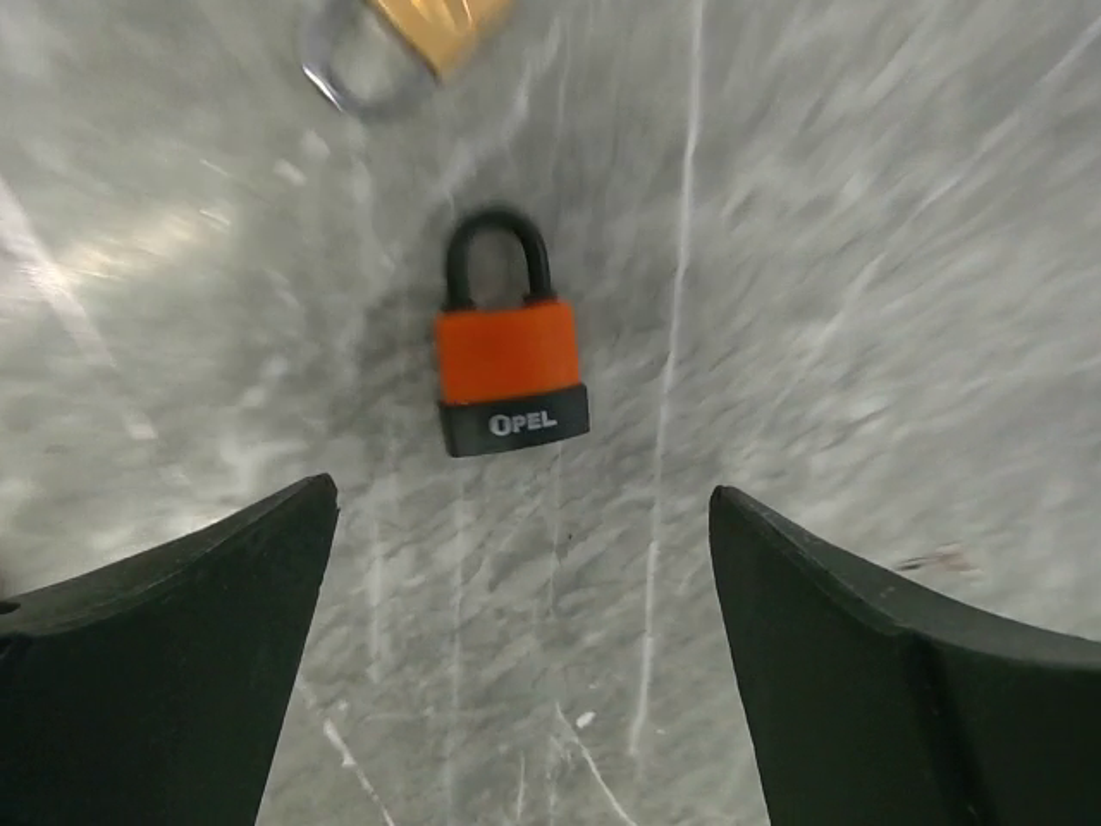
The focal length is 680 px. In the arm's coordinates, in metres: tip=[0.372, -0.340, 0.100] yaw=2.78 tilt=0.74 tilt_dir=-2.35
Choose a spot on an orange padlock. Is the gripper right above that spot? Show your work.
Orange padlock: at (510, 353)
Where the gripper would land: (464, 436)
Gap right in the image ≈ 0.014 m
Gap up in the image ≈ 0.025 m
Image right, in the arm's axes = (cos(yaw), sin(yaw)) = (cos(2.78), sin(2.78)) = (-0.935, 0.354)
Image up, in the arm's axes = (-sin(yaw), cos(yaw)) = (-0.354, -0.935)
Move = gap right × image right + gap up × image up = 0.014 × (-0.935, 0.354) + 0.025 × (-0.354, -0.935) = (-0.022, -0.018) m
New position = tip + move = (0.372, -0.340) + (-0.022, -0.018) = (0.350, -0.358) m
Length of the move = √((-0.022)² + (-0.018)²) = 0.028 m
Lined up (within 0.02 m)? 0.028 ≥ 0.02, so no
